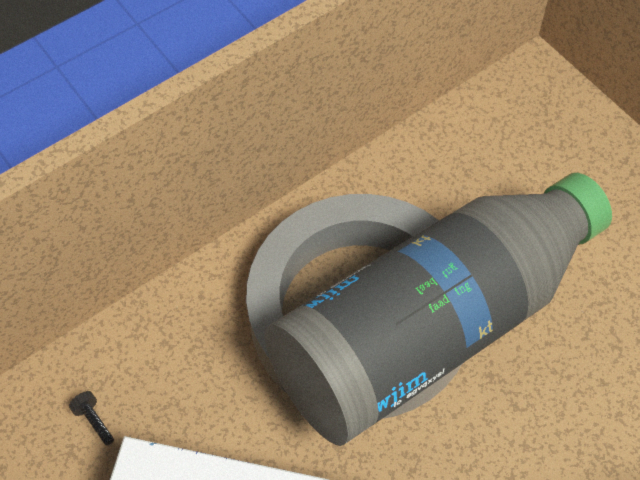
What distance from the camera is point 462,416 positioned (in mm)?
470

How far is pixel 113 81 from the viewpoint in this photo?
1.874 feet

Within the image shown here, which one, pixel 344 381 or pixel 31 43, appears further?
pixel 31 43

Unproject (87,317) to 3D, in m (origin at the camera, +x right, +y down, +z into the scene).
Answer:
(-0.110, 0.037, 0.494)

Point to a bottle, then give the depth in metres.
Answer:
(430, 304), 0.406 metres

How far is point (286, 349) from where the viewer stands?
40.9cm

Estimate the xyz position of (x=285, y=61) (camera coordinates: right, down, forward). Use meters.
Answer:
(-0.015, -0.076, 0.443)

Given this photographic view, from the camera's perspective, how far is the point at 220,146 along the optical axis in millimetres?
459

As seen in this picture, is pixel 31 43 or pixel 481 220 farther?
pixel 31 43

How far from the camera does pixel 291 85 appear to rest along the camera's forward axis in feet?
1.507

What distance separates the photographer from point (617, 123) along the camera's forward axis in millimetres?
549

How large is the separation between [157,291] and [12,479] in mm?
108

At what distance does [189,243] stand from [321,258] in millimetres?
65

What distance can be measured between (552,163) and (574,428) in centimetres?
14.3

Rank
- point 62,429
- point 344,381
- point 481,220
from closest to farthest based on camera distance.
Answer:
point 344,381, point 481,220, point 62,429

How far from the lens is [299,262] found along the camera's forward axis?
0.500 meters

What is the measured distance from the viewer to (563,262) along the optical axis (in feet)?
1.443

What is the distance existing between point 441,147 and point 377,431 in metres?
0.159
